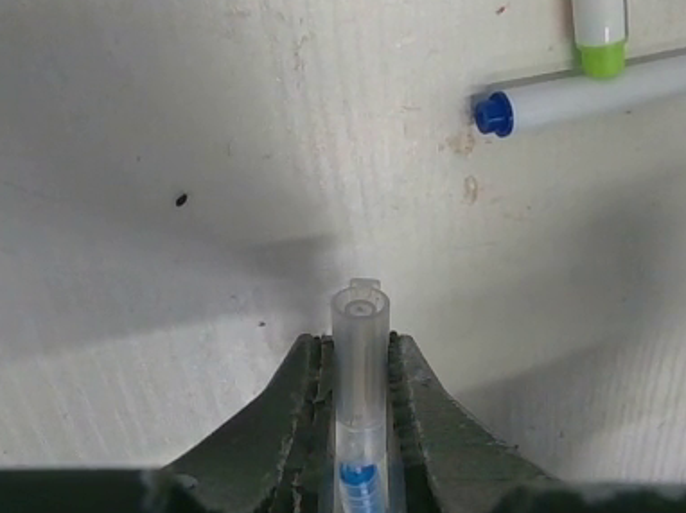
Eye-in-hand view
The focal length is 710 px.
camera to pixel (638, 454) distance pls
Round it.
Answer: The camera is 23 centimeters from pixel (638, 454).
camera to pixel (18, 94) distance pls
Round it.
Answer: The camera is 13 centimeters from pixel (18, 94).
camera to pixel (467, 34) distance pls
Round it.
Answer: The camera is 14 centimeters from pixel (467, 34).
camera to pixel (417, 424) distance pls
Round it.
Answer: The camera is 9 centimeters from pixel (417, 424).
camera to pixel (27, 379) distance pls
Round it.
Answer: The camera is 15 centimeters from pixel (27, 379).
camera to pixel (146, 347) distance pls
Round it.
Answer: The camera is 16 centimeters from pixel (146, 347).
